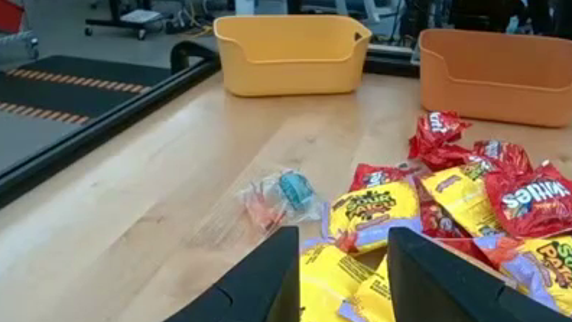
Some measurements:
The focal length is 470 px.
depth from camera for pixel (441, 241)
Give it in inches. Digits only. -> 11.8
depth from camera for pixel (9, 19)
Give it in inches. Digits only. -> 137.1
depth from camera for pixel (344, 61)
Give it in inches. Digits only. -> 23.7
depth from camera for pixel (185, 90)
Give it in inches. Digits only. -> 25.5
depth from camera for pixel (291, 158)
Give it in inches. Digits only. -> 18.5
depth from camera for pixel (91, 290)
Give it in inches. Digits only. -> 11.9
